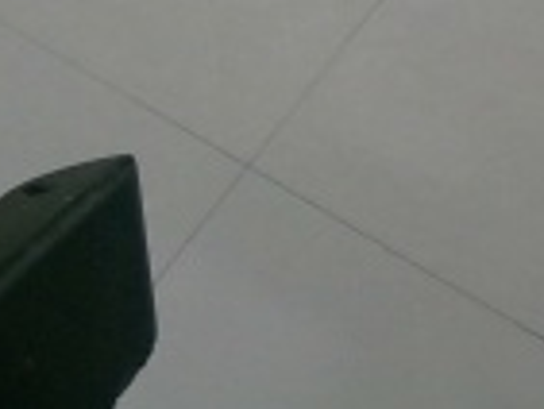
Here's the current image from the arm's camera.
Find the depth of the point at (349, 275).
0.195 meters

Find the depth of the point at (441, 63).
0.210 meters

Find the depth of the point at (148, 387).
0.199 meters

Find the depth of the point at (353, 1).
0.225 meters

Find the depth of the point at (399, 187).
0.200 meters

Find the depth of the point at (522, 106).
0.199 meters

